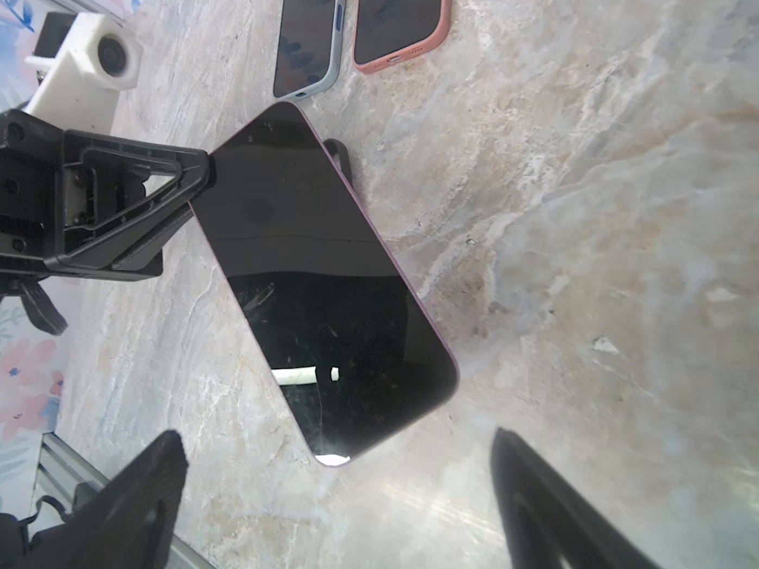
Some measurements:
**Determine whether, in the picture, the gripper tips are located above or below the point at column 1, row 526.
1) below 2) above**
2)

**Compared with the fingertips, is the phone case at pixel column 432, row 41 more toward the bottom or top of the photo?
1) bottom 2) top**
2)

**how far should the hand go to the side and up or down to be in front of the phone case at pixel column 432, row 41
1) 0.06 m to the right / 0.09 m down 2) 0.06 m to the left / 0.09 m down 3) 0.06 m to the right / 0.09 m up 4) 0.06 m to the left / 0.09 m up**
3)

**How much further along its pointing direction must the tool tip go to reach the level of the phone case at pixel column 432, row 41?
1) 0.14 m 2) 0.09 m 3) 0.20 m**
3)

